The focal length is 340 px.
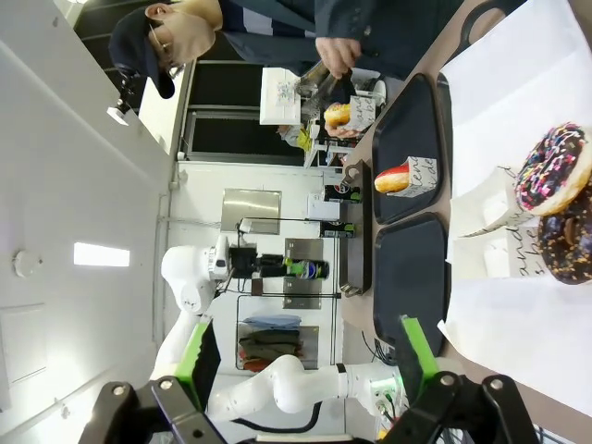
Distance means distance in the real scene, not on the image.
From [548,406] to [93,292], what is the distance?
2954 millimetres

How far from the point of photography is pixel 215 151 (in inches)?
162.12

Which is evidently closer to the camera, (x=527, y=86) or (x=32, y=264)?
(x=527, y=86)

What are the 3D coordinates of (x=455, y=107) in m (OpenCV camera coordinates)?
(0.237, -0.179, 0.424)

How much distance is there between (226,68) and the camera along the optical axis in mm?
4047

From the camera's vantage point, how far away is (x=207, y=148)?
13.502ft

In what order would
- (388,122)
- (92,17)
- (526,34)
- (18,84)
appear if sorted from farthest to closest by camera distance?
(92,17) → (18,84) → (388,122) → (526,34)

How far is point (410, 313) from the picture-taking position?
0.564m

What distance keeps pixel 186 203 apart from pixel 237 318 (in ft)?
5.167

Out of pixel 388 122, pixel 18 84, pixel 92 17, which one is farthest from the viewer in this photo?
pixel 92 17

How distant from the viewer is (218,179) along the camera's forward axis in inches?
161.94

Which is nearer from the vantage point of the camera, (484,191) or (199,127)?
(484,191)

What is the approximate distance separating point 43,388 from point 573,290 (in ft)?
8.603

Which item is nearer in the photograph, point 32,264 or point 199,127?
point 32,264

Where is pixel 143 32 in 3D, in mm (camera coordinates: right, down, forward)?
(-281, -381, 523)

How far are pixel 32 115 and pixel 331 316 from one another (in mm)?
3718

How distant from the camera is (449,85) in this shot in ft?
1.487

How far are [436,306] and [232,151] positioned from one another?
3.935 metres

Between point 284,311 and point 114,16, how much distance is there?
4257 mm

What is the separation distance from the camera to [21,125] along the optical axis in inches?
58.46

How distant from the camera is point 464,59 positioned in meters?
0.384

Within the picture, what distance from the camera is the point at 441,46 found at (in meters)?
0.464

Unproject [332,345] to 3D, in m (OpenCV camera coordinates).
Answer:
(0.521, 1.418, 4.058)
